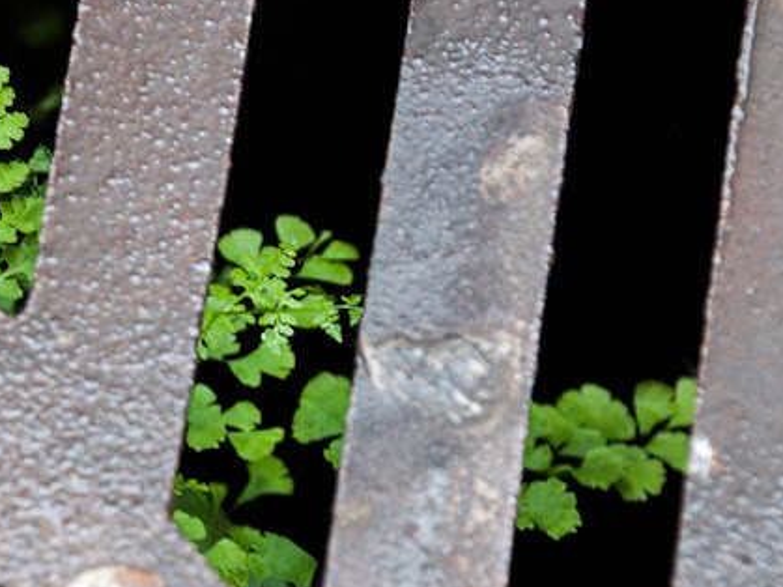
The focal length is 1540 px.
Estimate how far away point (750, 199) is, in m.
0.248
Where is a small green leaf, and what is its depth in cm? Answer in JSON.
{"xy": [279, 559], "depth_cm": 30.4}
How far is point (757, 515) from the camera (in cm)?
24.0
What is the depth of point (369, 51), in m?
0.372
